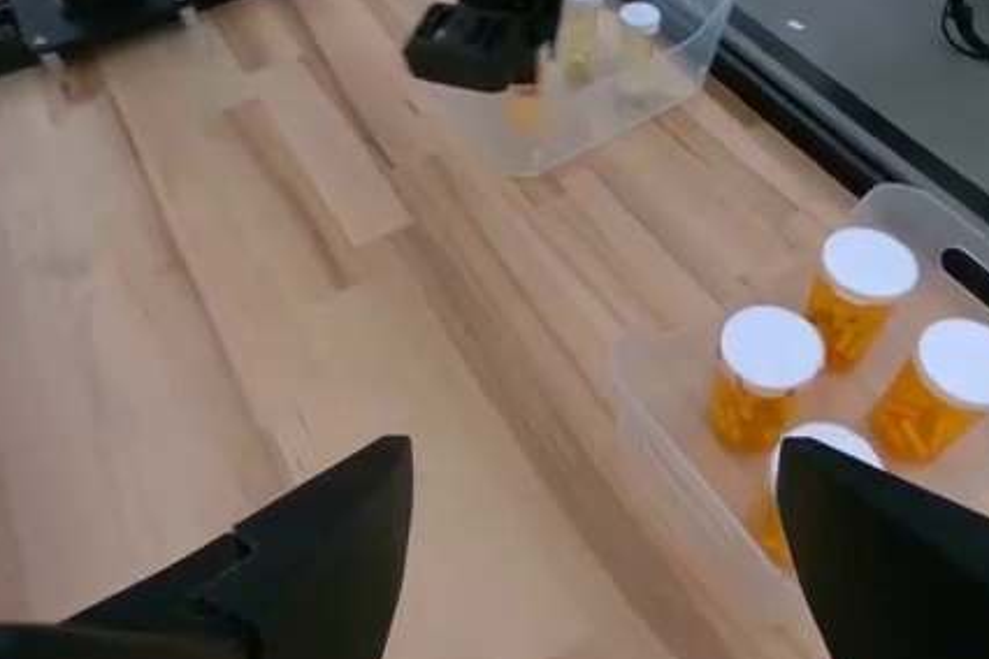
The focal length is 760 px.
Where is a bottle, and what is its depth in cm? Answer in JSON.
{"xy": [581, 38], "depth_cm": 53.8}
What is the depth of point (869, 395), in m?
0.40
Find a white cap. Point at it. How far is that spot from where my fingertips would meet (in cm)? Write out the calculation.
Where the fingertips would meet: pixel (608, 467), depth ≈ 10.9 cm
White cap: pixel (767, 335), depth ≈ 33.7 cm
Ahead = object depth - fingertip depth = 33.7 - 10.9 = 22.8 cm
Right of the fingertips ≈ 9.3 cm
Down from the fingertips ≈ -2.0 cm
Straight-line distance = sqrt(ahead^2 + right^2 + down^2) = sqrt(22.8^2 + 9.3^2 + (-2.0)^2) = 24.7 cm
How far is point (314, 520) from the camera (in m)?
0.08
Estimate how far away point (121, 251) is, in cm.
47.3
